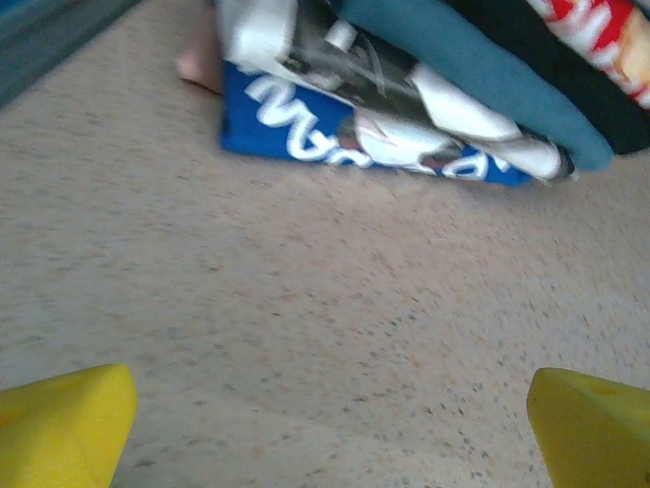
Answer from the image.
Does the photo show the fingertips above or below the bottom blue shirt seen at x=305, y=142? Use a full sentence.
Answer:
The fingertips appear below the bottom blue shirt seen at x=305, y=142 in the photo.
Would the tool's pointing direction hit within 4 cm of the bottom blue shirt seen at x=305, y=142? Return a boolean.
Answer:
True
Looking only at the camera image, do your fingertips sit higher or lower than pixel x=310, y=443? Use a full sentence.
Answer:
The fingertips are higher in the camera image.
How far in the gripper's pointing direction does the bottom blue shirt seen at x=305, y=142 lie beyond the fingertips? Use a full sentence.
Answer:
The gripper's remaining advance to be level with the bottom blue shirt seen at x=305, y=142 is 16.9 cm.
